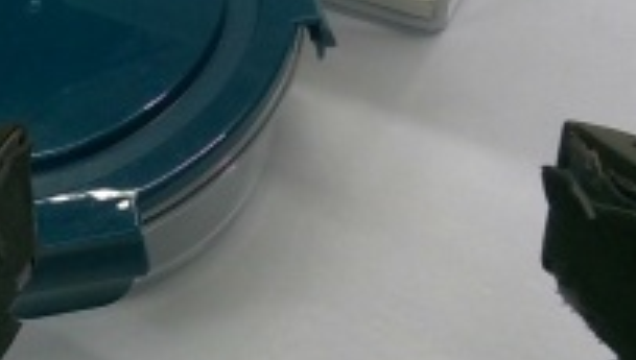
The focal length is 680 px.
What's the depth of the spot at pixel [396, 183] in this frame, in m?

0.233 meters or so.

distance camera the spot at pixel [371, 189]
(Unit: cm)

About 23.2 centimeters.

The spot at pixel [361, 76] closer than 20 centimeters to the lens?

no

